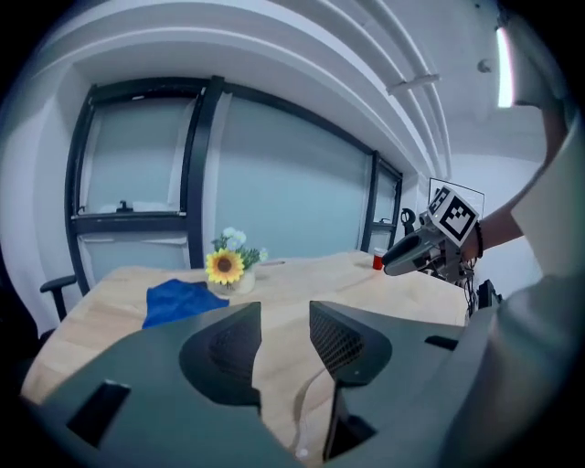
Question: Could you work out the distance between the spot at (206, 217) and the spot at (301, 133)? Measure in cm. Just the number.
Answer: 91.7

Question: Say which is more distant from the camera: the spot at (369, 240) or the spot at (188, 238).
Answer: spot at (369, 240)

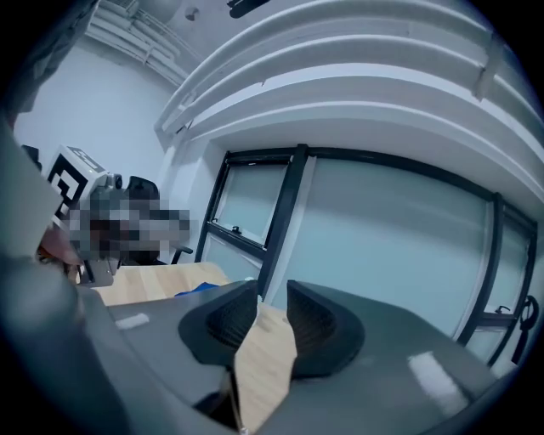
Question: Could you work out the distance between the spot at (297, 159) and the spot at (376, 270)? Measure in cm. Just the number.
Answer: 93.4

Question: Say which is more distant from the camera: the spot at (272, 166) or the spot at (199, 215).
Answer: spot at (199, 215)

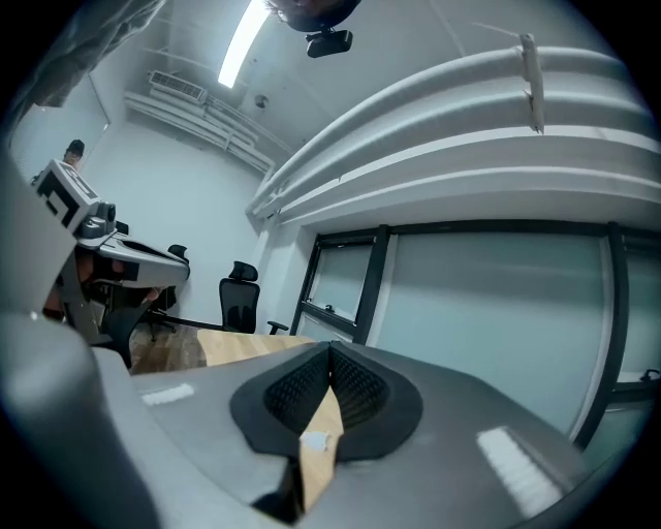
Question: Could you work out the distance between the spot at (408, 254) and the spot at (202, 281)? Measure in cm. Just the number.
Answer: 242.1

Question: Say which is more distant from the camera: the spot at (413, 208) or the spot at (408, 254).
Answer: spot at (408, 254)

